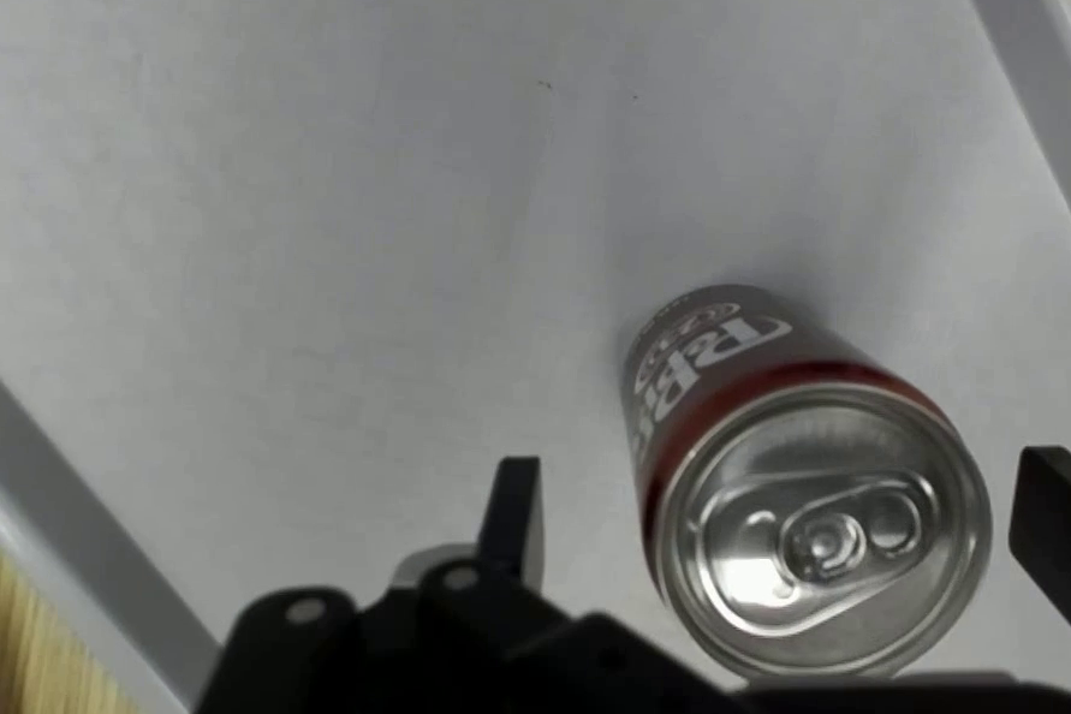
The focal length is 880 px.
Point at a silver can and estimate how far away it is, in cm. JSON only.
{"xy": [811, 486], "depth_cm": 14.7}
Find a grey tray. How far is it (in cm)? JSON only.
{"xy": [293, 209], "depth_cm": 22.7}
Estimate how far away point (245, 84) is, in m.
0.22
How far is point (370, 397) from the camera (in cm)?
24.0
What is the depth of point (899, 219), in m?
0.23
